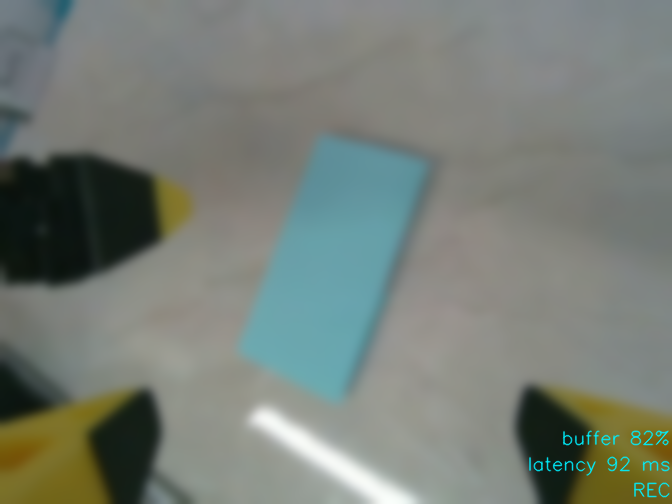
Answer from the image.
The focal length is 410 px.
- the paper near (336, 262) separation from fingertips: 9.4 inches
